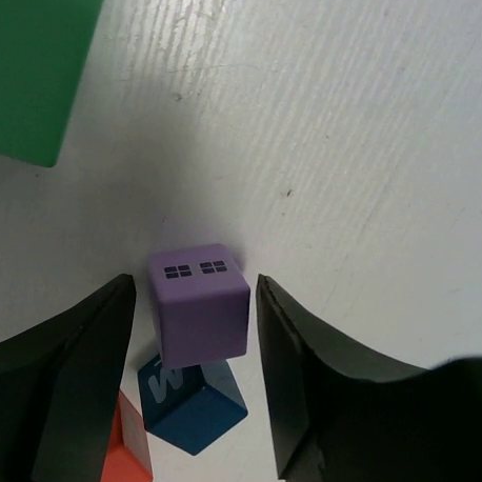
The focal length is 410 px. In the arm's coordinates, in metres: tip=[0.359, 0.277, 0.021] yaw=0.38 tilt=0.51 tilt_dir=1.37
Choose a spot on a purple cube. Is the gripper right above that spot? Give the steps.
Purple cube: at (201, 289)
Where the gripper would land: (194, 284)
Gap right in the picture ≈ -0.002 m
Gap up in the picture ≈ 0.009 m
Picture right, in the arm's axes = (cos(yaw), sin(yaw)) = (cos(0.38), sin(0.38)) = (0.929, 0.371)
Picture up, in the arm's axes = (-sin(yaw), cos(yaw)) = (-0.371, 0.929)
Move = gap right × picture right + gap up × picture up = -0.002 × (0.929, 0.371) + 0.009 × (-0.371, 0.929) = (-0.005, 0.008) m
Target = tip + move = (0.359, 0.277) + (-0.005, 0.008) = (0.354, 0.285) m
Length of the move = √((-0.005)² + 0.008²) = 0.009 m
Lined up (within 0.02 m)? 0.009 < 0.02, so yes
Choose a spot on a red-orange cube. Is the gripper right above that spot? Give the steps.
Red-orange cube: at (128, 456)
Where the gripper would land: (194, 284)
Gap right in the picture ≈ -0.030 m
Gap up in the picture ≈ -0.059 m
Picture right, in the arm's axes = (cos(yaw), sin(yaw)) = (cos(0.38), sin(0.38)) = (0.929, 0.371)
Picture up, in the arm's axes = (-sin(yaw), cos(yaw)) = (-0.371, 0.929)
Move = gap right × picture right + gap up × picture up = -0.030 × (0.929, 0.371) + (-0.059) × (-0.371, 0.929) = (-0.006, -0.066) m
Target = tip + move = (0.359, 0.277) + (-0.006, -0.066) = (0.353, 0.211) m
Length of the move = √((-0.006)² + (-0.066)²) = 0.066 m
Lined up (within 0.02 m)? 0.066 ≥ 0.02, so no
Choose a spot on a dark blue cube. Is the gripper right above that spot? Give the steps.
Dark blue cube: at (192, 405)
Where the gripper would land: (194, 284)
Gap right in the picture ≈ -0.006 m
Gap up in the picture ≈ -0.039 m
Picture right, in the arm's axes = (cos(yaw), sin(yaw)) = (cos(0.38), sin(0.38)) = (0.929, 0.371)
Picture up, in the arm's axes = (-sin(yaw), cos(yaw)) = (-0.371, 0.929)
Move = gap right × picture right + gap up × picture up = -0.006 × (0.929, 0.371) + (-0.039) × (-0.371, 0.929) = (0.009, -0.038) m
Target = tip + move = (0.359, 0.277) + (0.009, -0.038) = (0.368, 0.239) m
Length of the move = √(0.009² + (-0.038)²) = 0.039 m
Lined up (within 0.02 m)? 0.039 ≥ 0.02, so no
